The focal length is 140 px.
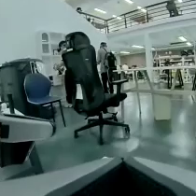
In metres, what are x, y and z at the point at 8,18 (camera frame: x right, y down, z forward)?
(-1.990, -1.660, 2.608)

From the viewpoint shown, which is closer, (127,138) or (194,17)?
(127,138)

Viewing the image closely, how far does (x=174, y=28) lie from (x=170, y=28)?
195mm

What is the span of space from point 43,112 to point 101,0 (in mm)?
7718

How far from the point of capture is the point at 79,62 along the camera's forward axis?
133.8 centimetres

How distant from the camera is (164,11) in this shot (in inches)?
212.27

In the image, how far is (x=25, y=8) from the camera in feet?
9.51

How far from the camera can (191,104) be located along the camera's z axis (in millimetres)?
2289

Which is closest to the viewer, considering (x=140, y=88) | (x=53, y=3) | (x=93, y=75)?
(x=93, y=75)

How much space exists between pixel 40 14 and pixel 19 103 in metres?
2.49

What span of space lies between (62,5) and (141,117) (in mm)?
3928

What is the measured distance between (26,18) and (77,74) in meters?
2.70

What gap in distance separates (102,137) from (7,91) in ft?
5.34

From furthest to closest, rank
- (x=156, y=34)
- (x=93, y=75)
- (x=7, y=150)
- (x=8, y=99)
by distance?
1. (x=156, y=34)
2. (x=93, y=75)
3. (x=8, y=99)
4. (x=7, y=150)

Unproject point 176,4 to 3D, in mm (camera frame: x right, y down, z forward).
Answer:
(3255, -4069, 4658)

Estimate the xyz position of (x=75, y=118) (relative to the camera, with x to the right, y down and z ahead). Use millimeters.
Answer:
(-385, 351, 2369)

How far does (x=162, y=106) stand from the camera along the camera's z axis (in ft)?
5.82

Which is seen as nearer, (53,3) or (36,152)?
(36,152)

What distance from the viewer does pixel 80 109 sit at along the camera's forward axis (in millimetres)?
1507

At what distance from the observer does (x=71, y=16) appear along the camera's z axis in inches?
158.86

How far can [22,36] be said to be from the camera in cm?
293.9

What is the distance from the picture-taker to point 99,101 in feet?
4.58

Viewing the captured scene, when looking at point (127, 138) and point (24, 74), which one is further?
point (24, 74)
